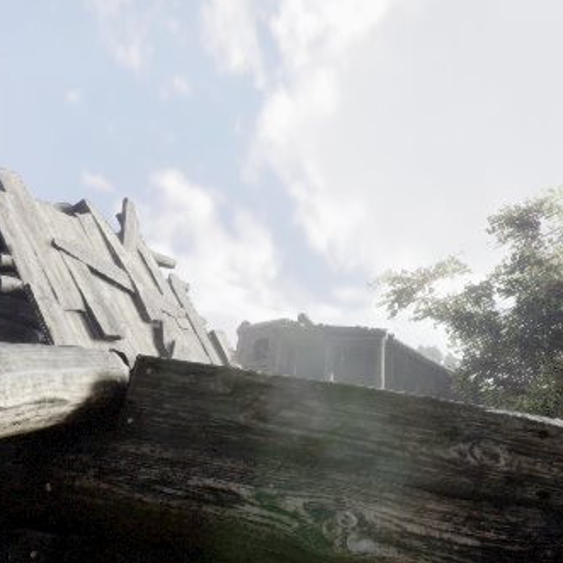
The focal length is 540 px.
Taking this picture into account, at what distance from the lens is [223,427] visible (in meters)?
2.52

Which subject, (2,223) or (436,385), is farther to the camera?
(436,385)

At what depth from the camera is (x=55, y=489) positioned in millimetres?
2487

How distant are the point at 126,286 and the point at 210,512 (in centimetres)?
647

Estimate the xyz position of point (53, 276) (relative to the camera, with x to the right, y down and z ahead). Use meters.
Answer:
(-2.91, -0.04, 7.16)

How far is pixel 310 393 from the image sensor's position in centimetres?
251

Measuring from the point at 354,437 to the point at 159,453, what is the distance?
0.91m

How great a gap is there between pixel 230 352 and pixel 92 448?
709 cm

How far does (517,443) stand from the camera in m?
2.22

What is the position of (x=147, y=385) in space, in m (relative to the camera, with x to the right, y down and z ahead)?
(-0.66, 0.52, 2.68)

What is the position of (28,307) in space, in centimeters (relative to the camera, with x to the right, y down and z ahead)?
(-393, 43, 869)

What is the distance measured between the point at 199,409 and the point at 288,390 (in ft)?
1.42

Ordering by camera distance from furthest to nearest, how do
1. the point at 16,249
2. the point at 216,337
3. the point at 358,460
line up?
the point at 216,337
the point at 16,249
the point at 358,460

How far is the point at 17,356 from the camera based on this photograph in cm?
229

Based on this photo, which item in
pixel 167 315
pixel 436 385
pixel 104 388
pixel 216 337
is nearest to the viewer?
pixel 104 388

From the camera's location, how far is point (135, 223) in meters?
9.82

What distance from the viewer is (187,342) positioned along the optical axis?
8893 mm

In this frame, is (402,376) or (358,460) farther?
(402,376)

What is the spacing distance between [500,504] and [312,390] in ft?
3.08

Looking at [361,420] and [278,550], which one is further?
[361,420]

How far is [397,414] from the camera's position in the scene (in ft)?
7.86

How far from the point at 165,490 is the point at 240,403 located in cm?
50

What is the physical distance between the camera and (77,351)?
2674 millimetres
